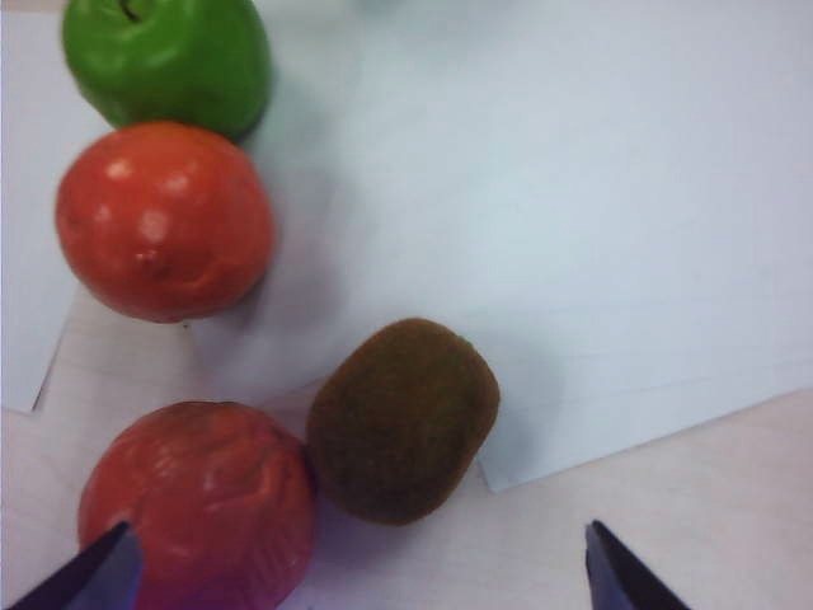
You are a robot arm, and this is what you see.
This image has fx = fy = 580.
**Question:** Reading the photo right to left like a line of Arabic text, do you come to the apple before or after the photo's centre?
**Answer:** After.

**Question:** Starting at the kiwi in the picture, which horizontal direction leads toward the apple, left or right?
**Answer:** Left.

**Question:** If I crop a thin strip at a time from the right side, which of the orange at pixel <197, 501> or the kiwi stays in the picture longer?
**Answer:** The orange.

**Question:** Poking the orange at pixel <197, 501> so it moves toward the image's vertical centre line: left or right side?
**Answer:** Left.

